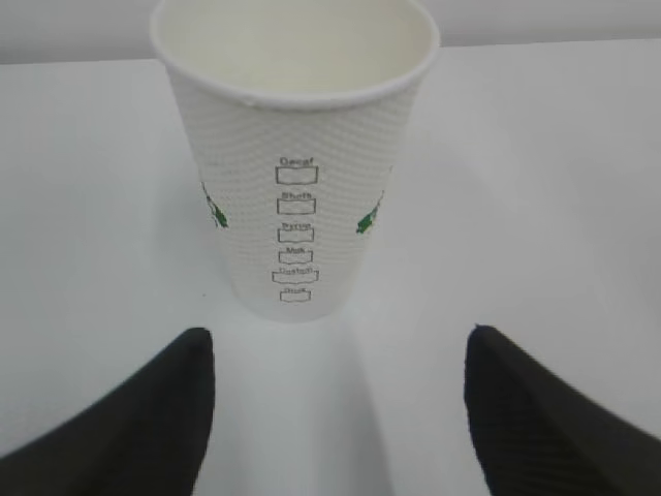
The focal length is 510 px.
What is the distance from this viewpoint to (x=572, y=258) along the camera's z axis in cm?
25.0

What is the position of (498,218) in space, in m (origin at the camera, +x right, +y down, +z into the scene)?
(0.088, -0.007, 0.268)

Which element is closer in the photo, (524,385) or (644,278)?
(524,385)

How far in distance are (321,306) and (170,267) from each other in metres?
0.075

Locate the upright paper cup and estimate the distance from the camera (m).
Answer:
(294, 155), 0.140 m

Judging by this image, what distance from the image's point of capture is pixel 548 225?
0.266m

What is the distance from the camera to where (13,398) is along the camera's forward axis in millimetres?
186

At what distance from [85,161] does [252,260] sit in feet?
0.497

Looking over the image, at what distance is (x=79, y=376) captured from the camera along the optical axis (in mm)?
193

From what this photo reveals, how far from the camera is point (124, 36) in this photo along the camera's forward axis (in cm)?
37.6

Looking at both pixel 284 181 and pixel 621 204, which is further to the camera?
pixel 621 204

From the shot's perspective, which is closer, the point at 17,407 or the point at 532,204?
the point at 17,407

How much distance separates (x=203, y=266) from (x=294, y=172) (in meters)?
0.107

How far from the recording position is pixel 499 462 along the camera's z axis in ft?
0.317

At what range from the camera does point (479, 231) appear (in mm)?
261

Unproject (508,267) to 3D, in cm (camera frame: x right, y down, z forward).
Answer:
(8.5, 1.7, 24.5)

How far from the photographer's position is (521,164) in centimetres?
30.2

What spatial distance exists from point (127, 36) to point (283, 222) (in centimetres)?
28.8
